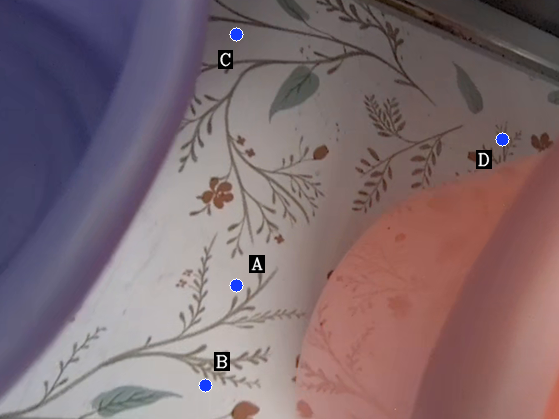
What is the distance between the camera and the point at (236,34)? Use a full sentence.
The estimated depth of the point at (236,34) from the camera is 29.1 cm.
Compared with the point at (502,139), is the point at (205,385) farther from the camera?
nope
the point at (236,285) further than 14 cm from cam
yep
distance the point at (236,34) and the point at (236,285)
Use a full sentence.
The point at (236,34) and the point at (236,285) are 11.5 cm apart.
